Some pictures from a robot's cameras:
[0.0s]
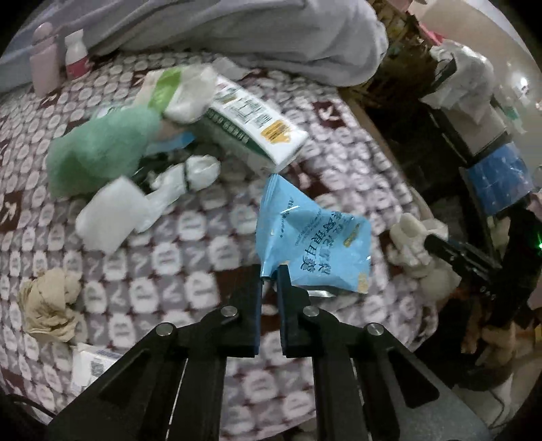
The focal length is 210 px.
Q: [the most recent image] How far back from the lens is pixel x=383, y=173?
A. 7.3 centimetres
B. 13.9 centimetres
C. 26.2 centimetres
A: C
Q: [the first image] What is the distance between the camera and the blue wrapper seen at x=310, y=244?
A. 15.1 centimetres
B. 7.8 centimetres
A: A
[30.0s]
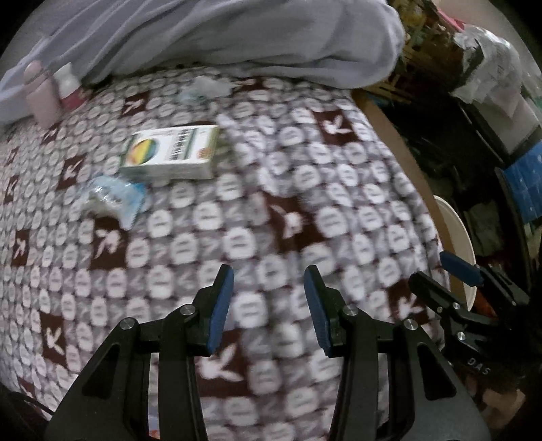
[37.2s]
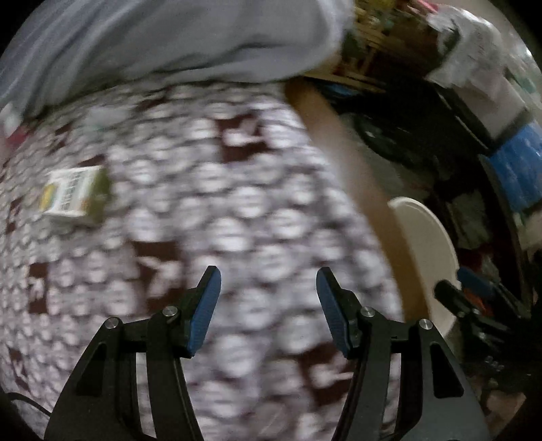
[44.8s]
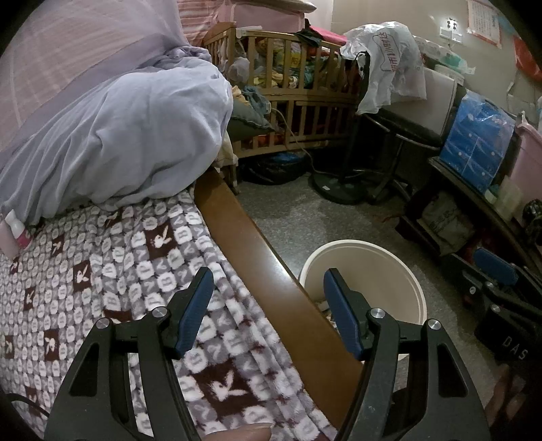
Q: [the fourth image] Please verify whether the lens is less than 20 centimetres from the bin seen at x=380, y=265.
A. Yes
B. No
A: B
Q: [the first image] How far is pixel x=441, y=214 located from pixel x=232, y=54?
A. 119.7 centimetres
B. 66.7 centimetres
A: A
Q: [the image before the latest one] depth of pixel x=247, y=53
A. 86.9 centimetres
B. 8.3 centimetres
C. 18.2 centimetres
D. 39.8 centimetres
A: C
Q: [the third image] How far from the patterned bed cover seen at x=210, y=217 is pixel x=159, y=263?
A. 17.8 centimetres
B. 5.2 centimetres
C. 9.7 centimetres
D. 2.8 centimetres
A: B
